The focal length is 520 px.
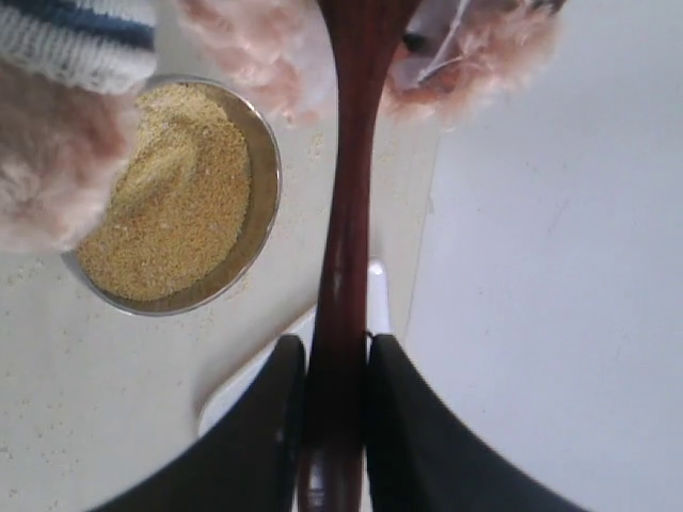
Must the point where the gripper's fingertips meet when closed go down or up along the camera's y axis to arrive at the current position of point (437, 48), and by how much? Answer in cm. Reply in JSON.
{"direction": "up", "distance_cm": 8.1}

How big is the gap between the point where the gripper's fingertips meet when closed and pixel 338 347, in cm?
2.0

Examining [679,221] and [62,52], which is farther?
[679,221]

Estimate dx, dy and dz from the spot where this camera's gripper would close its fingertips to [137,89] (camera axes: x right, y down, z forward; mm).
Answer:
(-55, -72, 25)

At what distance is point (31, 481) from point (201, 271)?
0.578 ft

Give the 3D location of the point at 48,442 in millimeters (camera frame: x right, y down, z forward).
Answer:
(-189, 135, 345)

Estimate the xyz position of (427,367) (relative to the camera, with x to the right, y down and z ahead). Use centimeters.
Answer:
(11.8, 17.8, 70.3)

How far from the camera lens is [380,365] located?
0.100 metres

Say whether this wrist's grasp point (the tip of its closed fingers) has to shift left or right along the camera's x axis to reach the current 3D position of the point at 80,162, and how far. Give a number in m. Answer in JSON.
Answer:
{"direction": "left", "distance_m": 0.062}

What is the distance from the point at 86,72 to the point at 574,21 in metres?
0.491

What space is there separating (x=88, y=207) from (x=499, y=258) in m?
0.526

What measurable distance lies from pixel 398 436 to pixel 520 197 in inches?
20.78

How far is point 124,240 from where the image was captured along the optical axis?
0.298m

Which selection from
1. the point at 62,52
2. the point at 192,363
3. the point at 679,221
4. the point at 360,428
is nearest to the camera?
the point at 360,428

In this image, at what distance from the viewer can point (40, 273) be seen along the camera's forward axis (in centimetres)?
30.8

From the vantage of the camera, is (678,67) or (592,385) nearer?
(678,67)

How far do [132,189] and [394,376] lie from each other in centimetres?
24.0

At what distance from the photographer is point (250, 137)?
0.334 meters

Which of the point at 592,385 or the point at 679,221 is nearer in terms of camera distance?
the point at 679,221

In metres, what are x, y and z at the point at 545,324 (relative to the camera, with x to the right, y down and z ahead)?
(0.224, 0.099, 0.574)

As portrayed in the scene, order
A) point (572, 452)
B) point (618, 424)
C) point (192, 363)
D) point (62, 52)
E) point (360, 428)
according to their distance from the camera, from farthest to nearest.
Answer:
point (572, 452) > point (618, 424) > point (192, 363) > point (62, 52) > point (360, 428)

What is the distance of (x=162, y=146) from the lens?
0.298 metres

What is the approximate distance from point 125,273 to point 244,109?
4.59 inches

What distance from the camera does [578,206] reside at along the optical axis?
20.74 inches

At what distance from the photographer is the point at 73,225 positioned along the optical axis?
0.432 ft

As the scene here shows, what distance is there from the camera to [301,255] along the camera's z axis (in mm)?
488

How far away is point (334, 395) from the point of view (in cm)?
10.1
